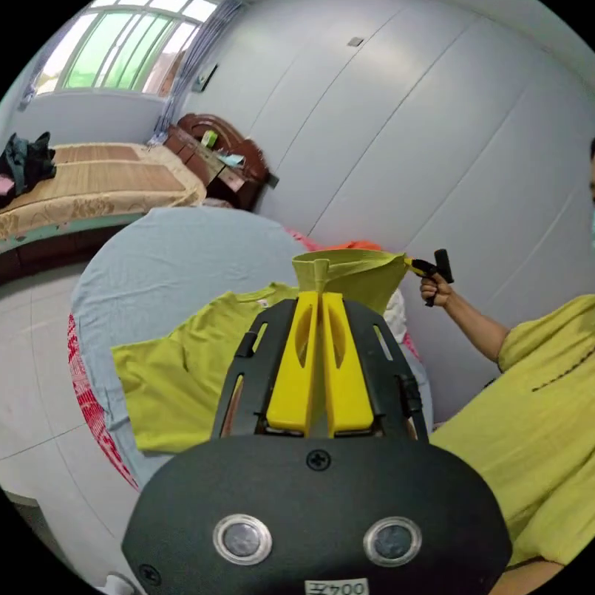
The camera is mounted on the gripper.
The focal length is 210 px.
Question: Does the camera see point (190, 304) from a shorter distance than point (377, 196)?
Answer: yes

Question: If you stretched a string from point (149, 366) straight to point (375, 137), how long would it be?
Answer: 1.421 m

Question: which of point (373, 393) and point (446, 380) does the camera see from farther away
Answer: point (446, 380)

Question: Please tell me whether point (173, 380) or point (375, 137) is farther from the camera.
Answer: point (375, 137)

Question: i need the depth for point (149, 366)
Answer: 0.329 m

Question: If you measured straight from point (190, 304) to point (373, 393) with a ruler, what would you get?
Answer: 0.522 m

